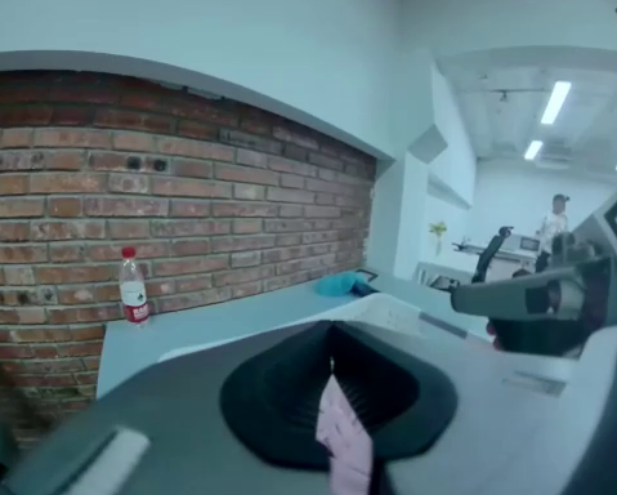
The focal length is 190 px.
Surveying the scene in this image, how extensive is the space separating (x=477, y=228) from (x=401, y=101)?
498.7 centimetres

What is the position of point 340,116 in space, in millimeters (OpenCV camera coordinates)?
(118, -504, 645)

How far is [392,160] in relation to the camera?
100.0cm

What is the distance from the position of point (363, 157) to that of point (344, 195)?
272 mm

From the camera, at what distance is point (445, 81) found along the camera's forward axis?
868 mm

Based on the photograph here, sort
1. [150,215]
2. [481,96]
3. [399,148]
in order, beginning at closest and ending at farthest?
[150,215] → [399,148] → [481,96]

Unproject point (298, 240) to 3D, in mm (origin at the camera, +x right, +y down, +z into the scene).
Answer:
(-44, -30, 828)

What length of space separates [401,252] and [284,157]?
85.5 centimetres

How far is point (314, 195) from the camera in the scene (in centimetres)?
83.1

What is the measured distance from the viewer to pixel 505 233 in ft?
5.759

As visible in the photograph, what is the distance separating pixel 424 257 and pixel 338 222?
37.95 inches

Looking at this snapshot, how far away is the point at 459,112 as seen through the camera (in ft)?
6.796

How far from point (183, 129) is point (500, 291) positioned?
28.46 inches

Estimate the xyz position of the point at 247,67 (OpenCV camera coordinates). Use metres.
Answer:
(-0.178, -0.480, 0.394)

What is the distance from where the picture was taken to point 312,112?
564 millimetres

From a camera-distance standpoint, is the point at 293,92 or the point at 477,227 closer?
the point at 293,92

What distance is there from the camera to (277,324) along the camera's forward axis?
0.586 metres

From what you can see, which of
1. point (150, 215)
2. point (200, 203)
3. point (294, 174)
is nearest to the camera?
point (150, 215)

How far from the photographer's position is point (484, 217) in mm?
3835

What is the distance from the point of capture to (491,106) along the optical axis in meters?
1.839

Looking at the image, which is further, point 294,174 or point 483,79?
point 483,79

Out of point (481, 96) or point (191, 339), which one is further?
point (481, 96)

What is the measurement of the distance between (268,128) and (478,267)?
2.636 meters
